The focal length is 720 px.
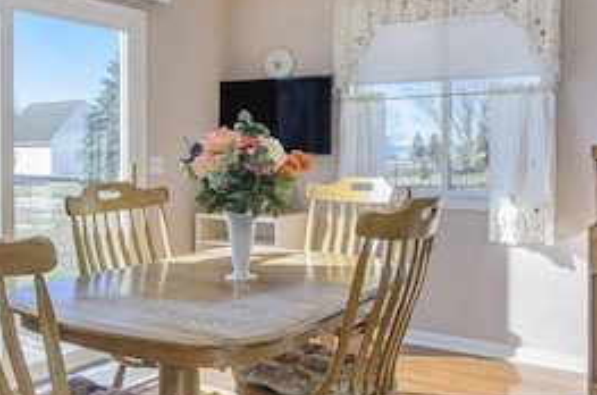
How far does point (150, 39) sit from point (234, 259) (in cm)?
233

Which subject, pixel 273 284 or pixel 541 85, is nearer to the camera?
pixel 273 284

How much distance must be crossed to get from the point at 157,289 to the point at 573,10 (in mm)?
2908

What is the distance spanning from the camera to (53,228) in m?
3.74

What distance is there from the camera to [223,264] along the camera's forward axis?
2.85 meters

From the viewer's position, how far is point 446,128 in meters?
4.38

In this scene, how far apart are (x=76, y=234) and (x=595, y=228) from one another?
238cm

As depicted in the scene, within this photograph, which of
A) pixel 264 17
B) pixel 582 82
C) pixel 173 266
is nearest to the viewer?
pixel 173 266

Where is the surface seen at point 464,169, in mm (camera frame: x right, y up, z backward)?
(991, 171, -4373)

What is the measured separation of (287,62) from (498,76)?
1.42 m

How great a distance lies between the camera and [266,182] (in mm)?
2419

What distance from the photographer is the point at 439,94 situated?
4.38 metres

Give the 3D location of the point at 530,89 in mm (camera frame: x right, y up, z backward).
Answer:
(1285, 602, -4067)

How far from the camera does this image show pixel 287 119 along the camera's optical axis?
188 inches

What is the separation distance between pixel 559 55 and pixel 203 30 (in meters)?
2.27

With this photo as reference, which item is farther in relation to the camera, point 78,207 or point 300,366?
point 78,207

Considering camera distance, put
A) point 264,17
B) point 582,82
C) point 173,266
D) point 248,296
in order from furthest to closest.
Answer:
point 264,17 > point 582,82 > point 173,266 > point 248,296

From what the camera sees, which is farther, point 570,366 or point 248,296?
point 570,366

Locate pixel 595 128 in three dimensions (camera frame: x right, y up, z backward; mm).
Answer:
(1609, 376, -3975)

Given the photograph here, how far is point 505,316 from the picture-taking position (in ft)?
14.0

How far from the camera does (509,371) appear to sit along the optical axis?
4027 mm

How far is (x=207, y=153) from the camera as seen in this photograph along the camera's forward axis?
7.89 feet

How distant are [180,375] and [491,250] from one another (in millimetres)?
2575
